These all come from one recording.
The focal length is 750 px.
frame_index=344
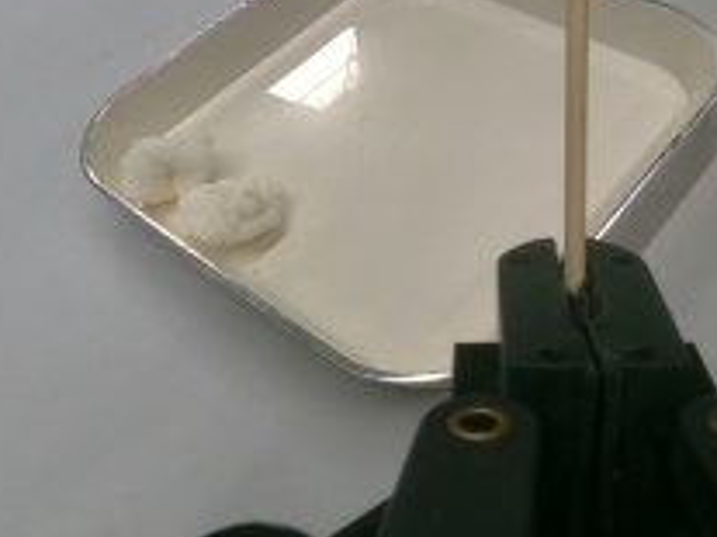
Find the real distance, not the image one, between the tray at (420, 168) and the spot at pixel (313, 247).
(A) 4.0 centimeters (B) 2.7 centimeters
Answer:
A
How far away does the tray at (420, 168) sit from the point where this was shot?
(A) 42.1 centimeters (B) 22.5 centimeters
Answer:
B
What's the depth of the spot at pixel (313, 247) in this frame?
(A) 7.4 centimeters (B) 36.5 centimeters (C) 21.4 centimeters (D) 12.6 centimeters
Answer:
C
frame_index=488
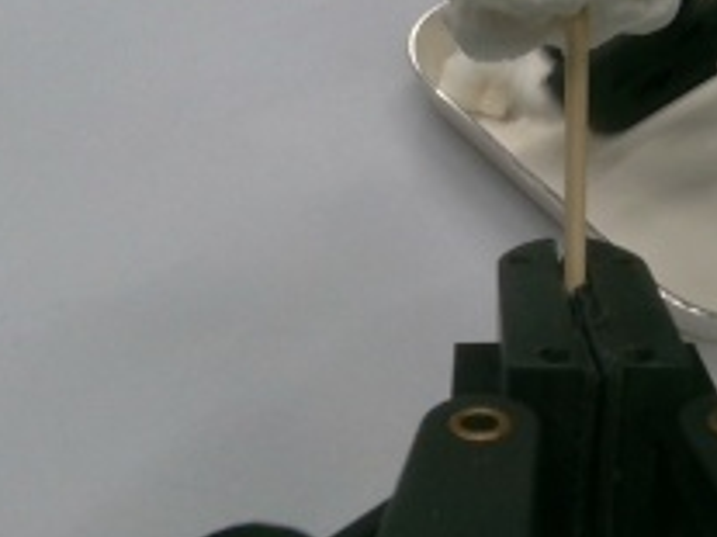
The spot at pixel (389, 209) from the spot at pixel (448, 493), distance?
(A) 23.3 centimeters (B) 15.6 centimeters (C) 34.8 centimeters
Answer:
B
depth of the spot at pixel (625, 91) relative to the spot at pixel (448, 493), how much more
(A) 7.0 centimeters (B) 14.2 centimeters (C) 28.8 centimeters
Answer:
B
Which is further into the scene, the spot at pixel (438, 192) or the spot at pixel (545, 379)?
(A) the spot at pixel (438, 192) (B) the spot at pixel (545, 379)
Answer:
A
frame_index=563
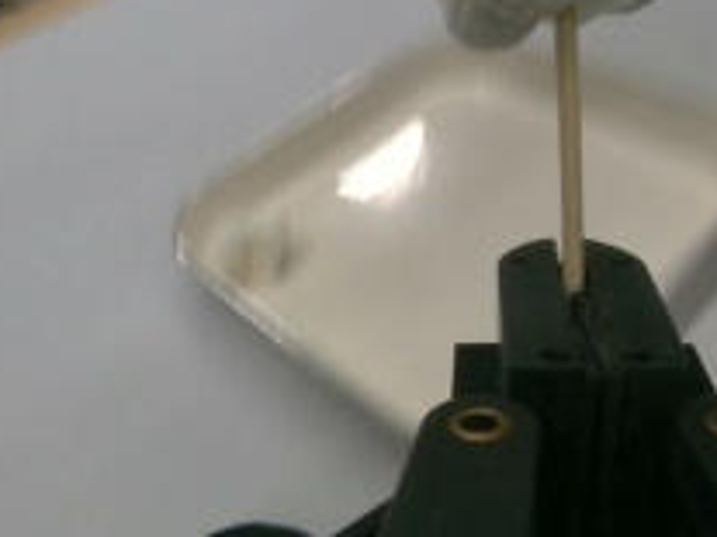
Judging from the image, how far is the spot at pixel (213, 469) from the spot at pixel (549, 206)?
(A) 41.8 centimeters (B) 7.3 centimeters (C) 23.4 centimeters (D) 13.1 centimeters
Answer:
D
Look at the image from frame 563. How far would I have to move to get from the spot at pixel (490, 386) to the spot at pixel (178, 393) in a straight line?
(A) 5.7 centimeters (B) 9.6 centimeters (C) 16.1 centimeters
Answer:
C
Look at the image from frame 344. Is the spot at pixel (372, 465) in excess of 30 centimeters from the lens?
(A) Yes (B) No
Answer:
B
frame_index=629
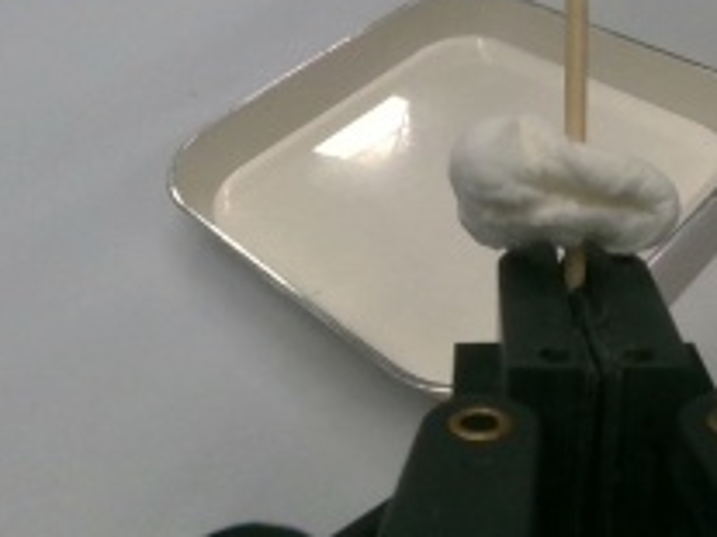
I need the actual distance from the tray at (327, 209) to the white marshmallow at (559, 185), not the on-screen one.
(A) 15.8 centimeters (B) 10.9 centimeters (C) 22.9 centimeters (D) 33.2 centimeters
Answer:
A
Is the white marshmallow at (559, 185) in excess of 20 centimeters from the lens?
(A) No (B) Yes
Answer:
A
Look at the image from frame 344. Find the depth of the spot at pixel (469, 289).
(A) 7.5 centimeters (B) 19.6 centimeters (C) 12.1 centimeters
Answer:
B
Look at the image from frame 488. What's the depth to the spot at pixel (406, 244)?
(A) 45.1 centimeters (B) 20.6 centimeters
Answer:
B
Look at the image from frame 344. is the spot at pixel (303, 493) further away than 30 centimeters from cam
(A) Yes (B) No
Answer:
B
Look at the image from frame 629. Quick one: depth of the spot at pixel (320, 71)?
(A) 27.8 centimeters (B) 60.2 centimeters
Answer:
A
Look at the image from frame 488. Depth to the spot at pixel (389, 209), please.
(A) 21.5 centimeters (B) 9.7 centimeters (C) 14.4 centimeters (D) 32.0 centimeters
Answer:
A
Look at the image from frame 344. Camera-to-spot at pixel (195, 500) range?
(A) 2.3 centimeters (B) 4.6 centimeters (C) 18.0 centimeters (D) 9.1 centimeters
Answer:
C
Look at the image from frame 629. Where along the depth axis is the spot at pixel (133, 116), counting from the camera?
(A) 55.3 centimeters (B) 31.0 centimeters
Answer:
B
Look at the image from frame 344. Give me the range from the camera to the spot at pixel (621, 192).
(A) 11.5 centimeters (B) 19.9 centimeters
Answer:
B
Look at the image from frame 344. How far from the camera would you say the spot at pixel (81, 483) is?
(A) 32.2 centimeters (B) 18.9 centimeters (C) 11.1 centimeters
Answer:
B
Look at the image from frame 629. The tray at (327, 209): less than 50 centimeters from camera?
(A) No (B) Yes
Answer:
B
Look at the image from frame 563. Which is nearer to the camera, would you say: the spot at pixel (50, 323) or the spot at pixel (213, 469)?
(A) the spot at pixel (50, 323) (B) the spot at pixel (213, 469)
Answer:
B
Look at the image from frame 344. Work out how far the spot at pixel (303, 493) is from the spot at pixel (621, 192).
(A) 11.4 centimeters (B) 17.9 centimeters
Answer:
A
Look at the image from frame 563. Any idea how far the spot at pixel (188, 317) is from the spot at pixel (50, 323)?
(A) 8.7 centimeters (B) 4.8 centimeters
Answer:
B
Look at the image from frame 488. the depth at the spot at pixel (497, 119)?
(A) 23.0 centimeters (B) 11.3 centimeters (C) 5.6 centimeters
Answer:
A
